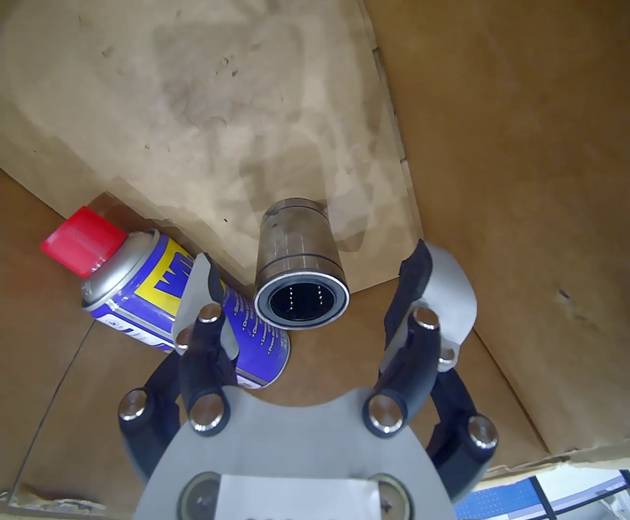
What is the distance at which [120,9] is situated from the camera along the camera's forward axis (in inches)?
3.78

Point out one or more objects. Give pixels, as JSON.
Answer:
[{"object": "steel cylindrical bearing", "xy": [298, 265]}]

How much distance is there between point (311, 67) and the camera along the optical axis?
4.65 inches

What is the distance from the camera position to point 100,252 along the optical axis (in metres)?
0.128
